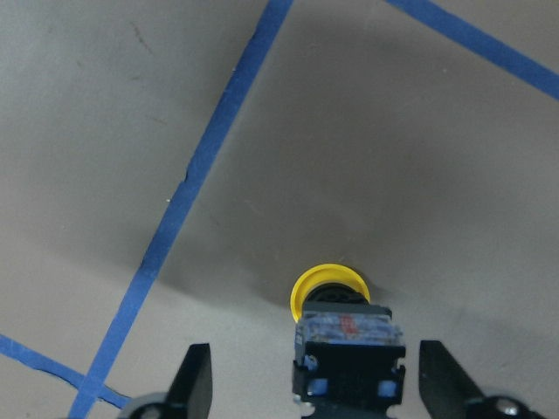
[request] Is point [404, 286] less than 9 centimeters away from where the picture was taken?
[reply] No.
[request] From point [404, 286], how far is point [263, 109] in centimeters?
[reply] Just about 11.2 centimeters.
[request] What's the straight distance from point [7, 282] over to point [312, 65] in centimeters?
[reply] It comes to 18.6 centimeters.
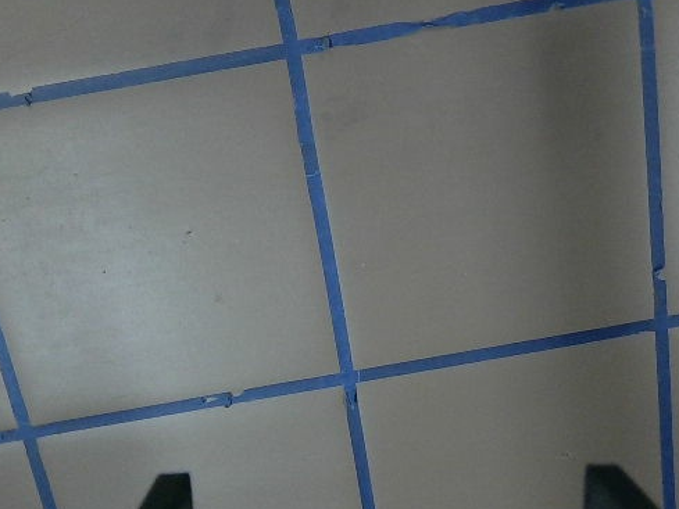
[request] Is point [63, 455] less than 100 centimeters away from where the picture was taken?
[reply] Yes.
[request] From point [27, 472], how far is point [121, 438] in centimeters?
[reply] Just about 8.0 centimeters.
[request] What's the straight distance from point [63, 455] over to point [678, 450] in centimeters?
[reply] It comes to 48.3 centimeters.
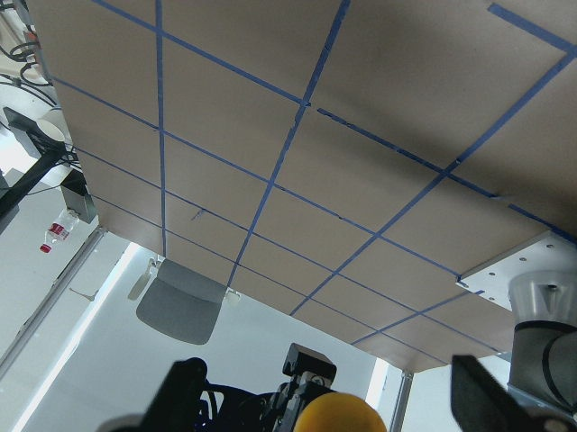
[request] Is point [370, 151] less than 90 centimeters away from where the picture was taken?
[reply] Yes.
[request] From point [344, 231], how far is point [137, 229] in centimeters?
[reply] Just about 73.7 centimeters.
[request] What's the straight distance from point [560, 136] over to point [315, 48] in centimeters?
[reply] It comes to 32.6 centimeters.
